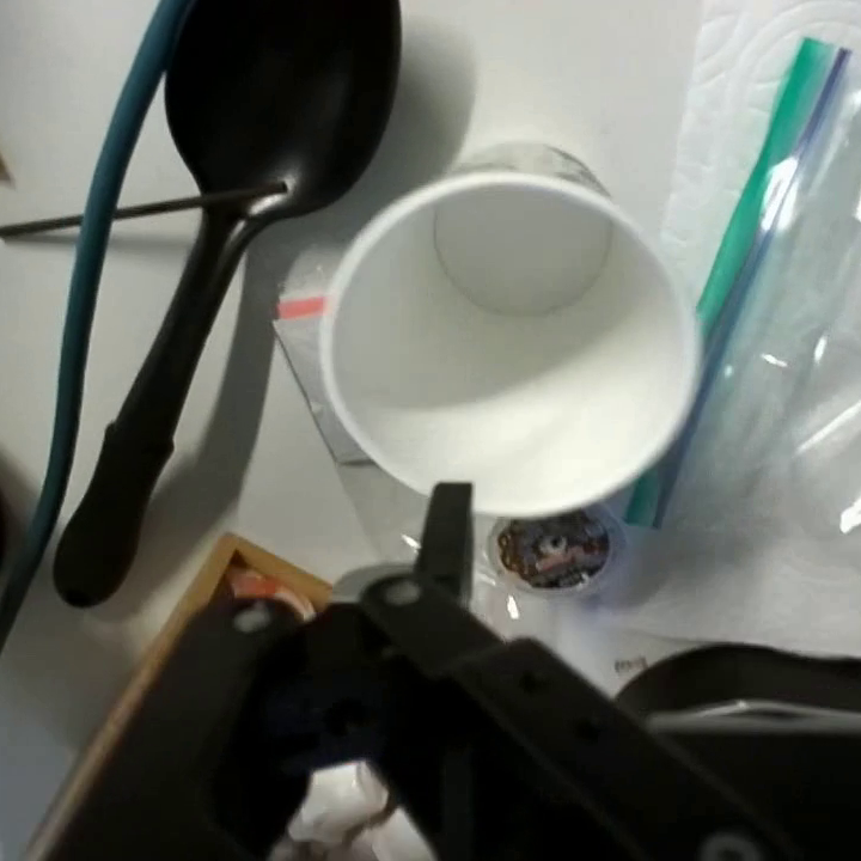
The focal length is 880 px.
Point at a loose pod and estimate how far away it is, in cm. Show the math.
Position in the image: (556, 551)
Endpoints: (492, 565), (624, 544)
Apparent size = √((624 − 492)² + (565 − 544)²) = 134 px
True size ≈ 4.8 cm
Distance from the camera = focal length × true size / apparent size = 880 × 4.8 / 134 = 31.5 cm
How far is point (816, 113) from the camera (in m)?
0.274
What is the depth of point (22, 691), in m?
0.421
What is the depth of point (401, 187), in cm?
29.8
